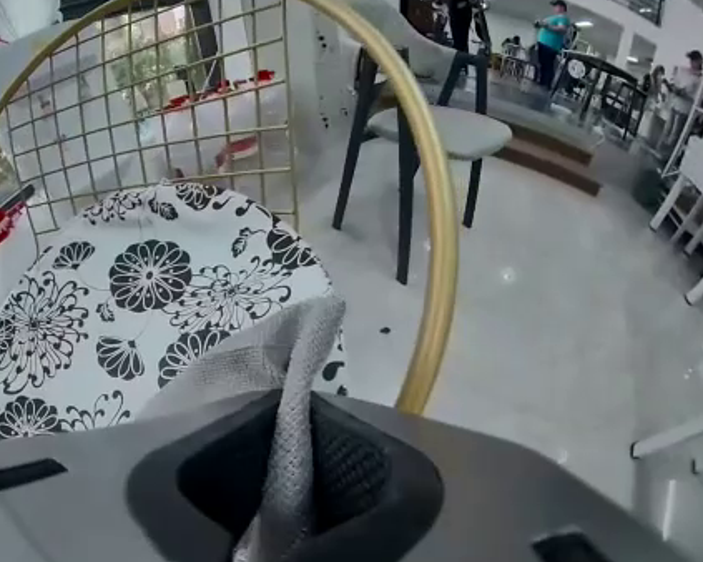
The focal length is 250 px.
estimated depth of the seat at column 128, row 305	19 centimeters.
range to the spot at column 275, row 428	9 centimeters.
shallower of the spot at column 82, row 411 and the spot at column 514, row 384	The spot at column 82, row 411.
